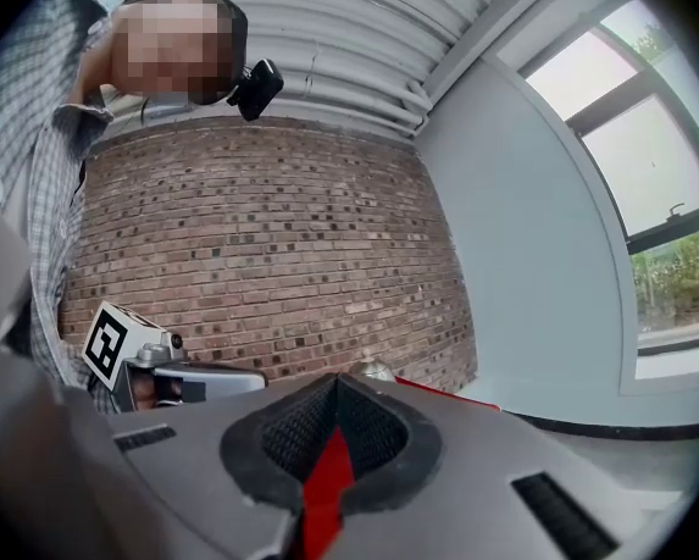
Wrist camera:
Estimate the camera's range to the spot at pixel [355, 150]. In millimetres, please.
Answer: roughly 1235 millimetres
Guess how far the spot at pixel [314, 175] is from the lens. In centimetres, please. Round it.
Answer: roughly 103 centimetres
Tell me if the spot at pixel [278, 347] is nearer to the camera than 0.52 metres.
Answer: no
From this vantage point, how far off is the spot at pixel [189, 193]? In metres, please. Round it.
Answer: roughly 0.72 metres
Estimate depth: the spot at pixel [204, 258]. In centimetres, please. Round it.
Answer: roughly 70 centimetres
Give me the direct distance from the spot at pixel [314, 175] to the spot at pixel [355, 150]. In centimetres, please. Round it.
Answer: roughly 47 centimetres
